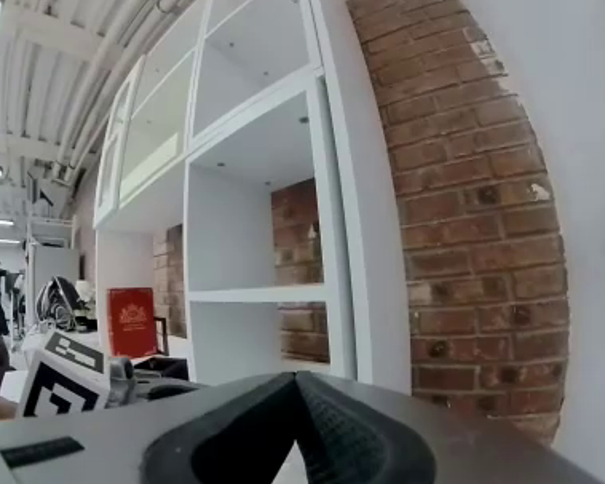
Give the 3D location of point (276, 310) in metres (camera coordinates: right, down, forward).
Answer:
(-0.059, 0.161, 0.547)

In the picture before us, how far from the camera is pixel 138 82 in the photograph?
2.301ft

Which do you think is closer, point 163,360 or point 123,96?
point 163,360

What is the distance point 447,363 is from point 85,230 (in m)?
3.45

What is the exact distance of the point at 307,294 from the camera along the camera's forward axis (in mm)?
241

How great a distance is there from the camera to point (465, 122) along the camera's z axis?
43.6cm

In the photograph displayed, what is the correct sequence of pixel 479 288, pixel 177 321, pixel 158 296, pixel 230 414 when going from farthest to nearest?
pixel 158 296 → pixel 177 321 → pixel 479 288 → pixel 230 414

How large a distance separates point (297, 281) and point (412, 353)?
1.074 feet

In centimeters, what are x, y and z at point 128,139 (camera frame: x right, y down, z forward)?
(-57.5, -34.7, 66.5)

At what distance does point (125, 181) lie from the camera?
0.58 metres

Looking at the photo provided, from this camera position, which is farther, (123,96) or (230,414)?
(123,96)

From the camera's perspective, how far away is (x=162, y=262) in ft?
3.44

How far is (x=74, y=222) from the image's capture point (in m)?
2.57

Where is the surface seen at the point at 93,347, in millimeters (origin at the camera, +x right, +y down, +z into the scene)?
(-196, 97, 170)

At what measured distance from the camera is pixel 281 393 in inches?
3.58

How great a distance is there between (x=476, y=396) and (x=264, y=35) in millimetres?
917

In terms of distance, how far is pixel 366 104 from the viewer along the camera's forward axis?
377 millimetres

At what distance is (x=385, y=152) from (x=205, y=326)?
18.14 inches

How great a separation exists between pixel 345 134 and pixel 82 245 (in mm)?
3469

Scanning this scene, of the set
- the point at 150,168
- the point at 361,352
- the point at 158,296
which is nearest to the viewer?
the point at 361,352

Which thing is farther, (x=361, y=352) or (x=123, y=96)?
(x=123, y=96)

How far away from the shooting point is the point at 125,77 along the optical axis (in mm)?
1372

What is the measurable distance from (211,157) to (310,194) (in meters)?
0.29
